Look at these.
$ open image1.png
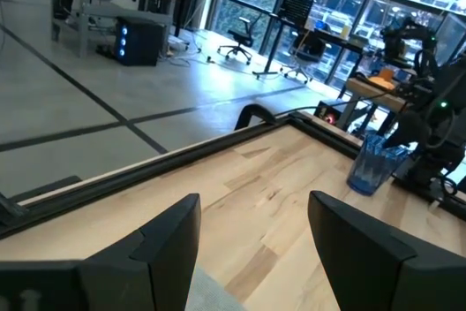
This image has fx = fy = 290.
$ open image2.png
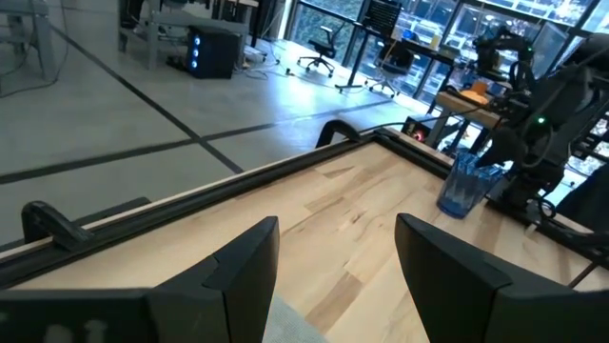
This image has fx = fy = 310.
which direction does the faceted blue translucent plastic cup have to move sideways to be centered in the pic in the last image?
left
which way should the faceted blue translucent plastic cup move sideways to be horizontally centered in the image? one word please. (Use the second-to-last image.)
left
